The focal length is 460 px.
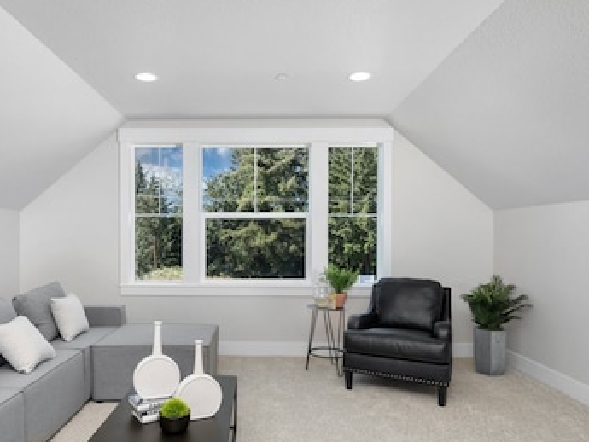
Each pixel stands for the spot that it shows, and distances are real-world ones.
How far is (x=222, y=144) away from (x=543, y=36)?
3.05 meters

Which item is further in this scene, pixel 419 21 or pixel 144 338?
pixel 144 338

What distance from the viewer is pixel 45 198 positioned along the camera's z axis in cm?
458

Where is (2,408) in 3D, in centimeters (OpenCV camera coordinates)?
(-146, 94, 211)

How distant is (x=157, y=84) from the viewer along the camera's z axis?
3.57m

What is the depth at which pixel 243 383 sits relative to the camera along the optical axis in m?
3.82

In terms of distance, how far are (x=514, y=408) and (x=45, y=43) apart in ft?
13.3

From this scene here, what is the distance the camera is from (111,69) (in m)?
3.19

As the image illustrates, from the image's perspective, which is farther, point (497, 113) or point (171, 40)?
point (497, 113)

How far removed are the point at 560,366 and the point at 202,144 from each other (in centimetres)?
382

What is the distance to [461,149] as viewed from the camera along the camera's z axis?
4207mm

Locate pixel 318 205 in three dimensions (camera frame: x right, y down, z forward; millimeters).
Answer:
(225, -150, 4844)

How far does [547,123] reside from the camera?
3.14 meters

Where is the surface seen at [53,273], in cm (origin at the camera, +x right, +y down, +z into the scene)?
(-254, 56, 456)

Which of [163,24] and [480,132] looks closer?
[163,24]

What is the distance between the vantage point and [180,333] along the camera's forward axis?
3683 millimetres

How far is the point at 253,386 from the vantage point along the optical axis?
12.2 feet

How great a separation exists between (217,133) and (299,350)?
94.8 inches

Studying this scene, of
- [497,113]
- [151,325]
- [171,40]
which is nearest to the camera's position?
[171,40]

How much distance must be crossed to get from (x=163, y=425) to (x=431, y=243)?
11.7 ft

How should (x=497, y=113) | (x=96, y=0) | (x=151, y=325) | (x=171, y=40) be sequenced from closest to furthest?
(x=96, y=0) → (x=171, y=40) → (x=497, y=113) → (x=151, y=325)

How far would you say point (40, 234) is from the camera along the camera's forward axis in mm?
4556

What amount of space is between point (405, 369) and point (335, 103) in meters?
2.37
